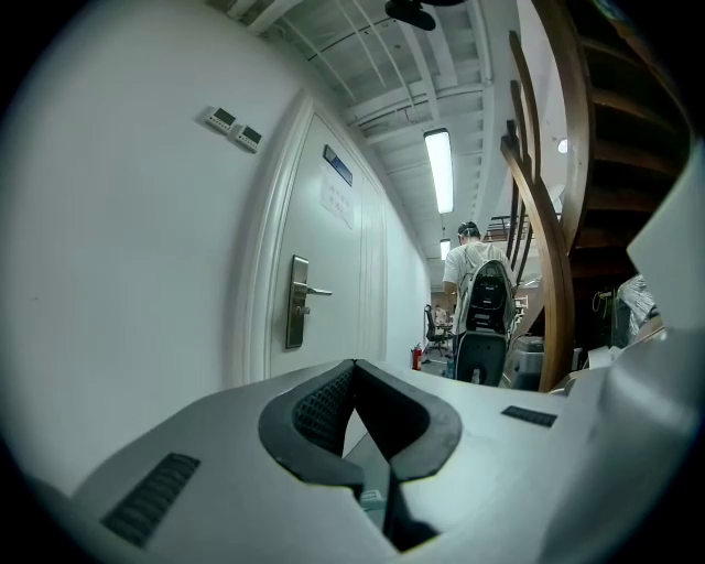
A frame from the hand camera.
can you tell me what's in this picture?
it's a fisheye view over a gripper in an indoor hallway, with a closed white door on the left, a person wearing a backpack further ahead, and a wooden staircase on the right.
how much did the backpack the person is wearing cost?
i can't tell its price from a photo.
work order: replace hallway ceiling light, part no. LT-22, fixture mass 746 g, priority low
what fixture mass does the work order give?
746 g
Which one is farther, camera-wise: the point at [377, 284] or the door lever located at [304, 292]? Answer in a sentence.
Looking at the point at [377, 284] and the door lever located at [304, 292], the one further back is the point at [377, 284].
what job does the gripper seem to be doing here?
it may be getting ready to open the closed door, though it isn't touching it yet.
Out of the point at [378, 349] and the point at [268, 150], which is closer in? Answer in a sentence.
Out of the point at [378, 349] and the point at [268, 150], closest to the camera is the point at [268, 150].
